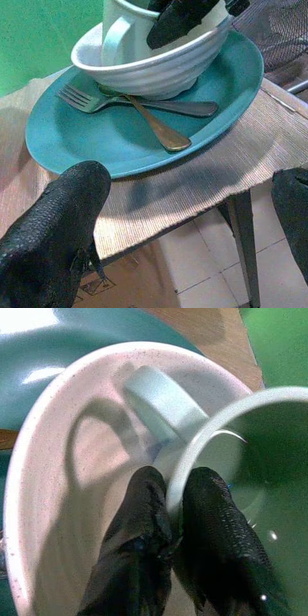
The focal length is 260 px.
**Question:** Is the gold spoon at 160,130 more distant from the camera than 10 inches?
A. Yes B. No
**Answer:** B

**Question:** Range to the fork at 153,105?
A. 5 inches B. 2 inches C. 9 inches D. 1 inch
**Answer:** C

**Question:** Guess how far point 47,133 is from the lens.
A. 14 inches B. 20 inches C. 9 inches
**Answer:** C

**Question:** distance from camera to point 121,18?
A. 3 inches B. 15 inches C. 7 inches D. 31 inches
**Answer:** C

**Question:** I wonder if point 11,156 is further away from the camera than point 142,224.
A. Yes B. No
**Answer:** A

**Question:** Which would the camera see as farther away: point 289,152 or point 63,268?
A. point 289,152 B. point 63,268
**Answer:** A

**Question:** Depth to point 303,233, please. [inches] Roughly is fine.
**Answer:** 3 inches

